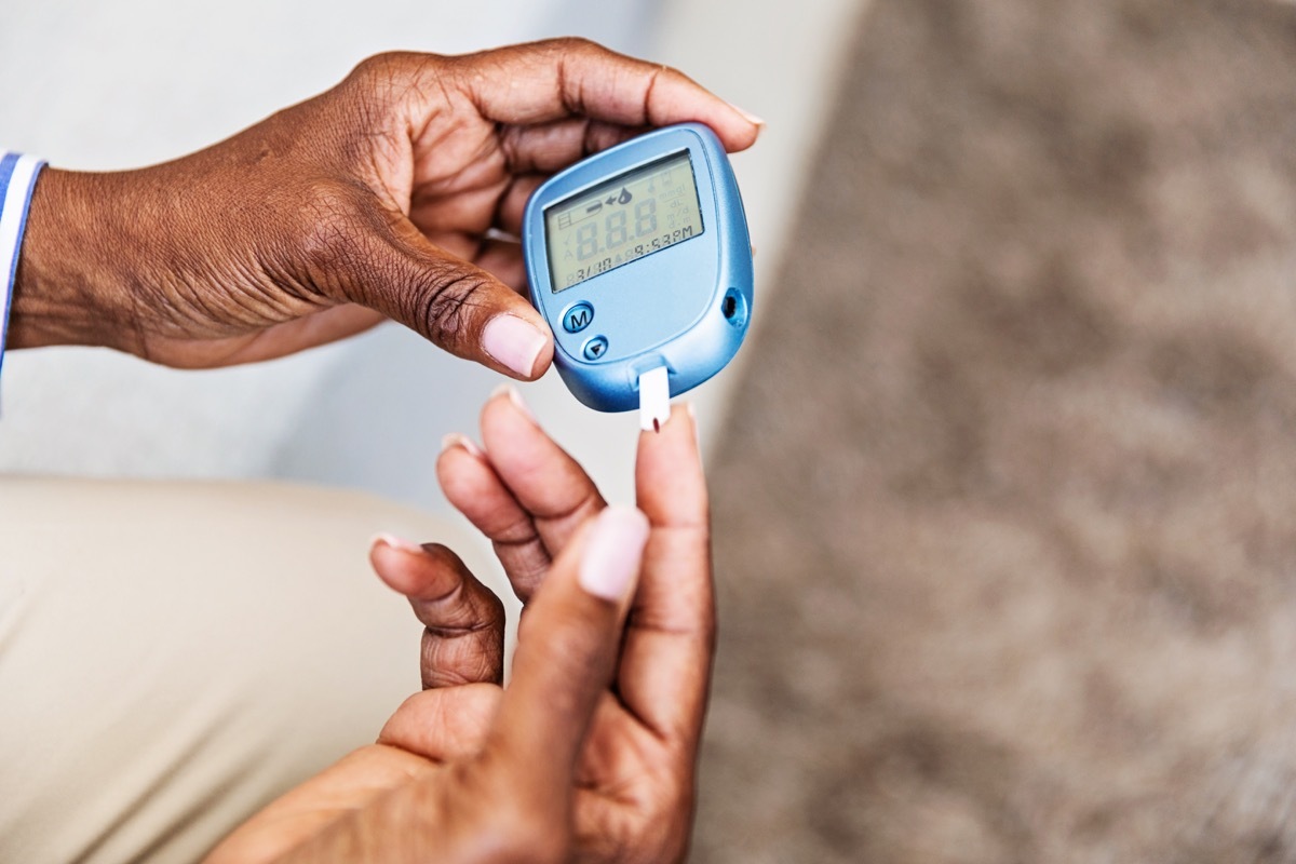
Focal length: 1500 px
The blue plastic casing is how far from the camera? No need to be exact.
The camera's distance to the blue plastic casing comes out to 391 millimeters.
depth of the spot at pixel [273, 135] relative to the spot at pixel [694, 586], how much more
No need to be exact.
The depth of the spot at pixel [273, 135] minus the depth of the spot at pixel [694, 586] comes out to 66 millimeters.
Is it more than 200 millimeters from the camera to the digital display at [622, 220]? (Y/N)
Y
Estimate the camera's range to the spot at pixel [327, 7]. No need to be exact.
The distance from the camera to the spot at pixel [327, 7] is 524 millimeters.
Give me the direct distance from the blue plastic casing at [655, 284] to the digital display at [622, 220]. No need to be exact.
The digital display at [622, 220] lies at a distance from the blue plastic casing at [655, 284] of about 25 millimeters.
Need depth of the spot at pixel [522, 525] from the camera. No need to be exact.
From where the picture was taken, the spot at pixel [522, 525] is about 372 millimeters away.
